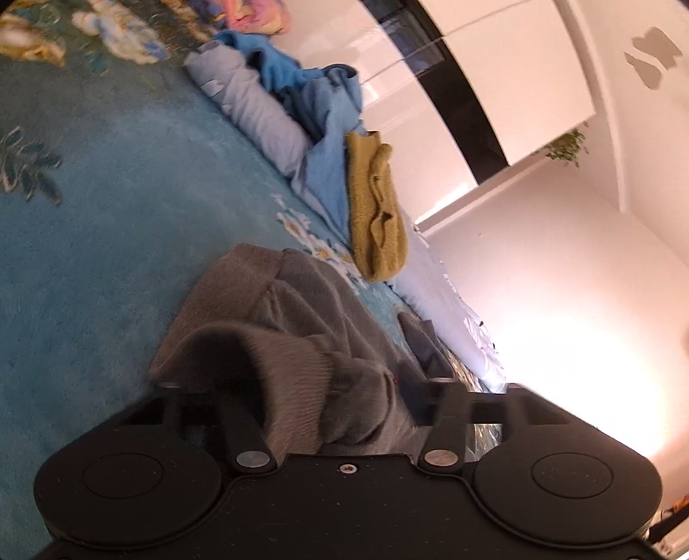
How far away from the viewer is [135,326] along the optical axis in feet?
0.47

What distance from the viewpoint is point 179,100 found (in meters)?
0.31

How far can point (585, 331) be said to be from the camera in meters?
2.02

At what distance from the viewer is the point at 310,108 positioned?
0.46 m

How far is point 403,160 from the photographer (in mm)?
1899

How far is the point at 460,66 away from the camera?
1.50 m

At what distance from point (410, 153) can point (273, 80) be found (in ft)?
5.18

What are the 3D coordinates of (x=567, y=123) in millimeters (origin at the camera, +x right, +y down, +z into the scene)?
(1614, -1215, 1746)

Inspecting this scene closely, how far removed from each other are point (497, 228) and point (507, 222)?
0.13m

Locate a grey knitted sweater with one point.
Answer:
(275,310)

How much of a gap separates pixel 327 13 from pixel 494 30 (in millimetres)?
994

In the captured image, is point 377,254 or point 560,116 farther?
point 560,116

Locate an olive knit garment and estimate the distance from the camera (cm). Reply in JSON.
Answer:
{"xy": [374, 206], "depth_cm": 54.9}

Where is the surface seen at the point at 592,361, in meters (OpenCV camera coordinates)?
(1.808, 0.554, 1.852)

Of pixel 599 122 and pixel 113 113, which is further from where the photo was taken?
pixel 599 122

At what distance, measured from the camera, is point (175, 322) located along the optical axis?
16.6cm

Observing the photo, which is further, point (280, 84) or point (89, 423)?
point (280, 84)

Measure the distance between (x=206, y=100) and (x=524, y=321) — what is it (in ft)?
8.96

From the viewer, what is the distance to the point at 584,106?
5.386 ft

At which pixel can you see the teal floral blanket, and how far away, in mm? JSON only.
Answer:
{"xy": [86, 267], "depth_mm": 128}
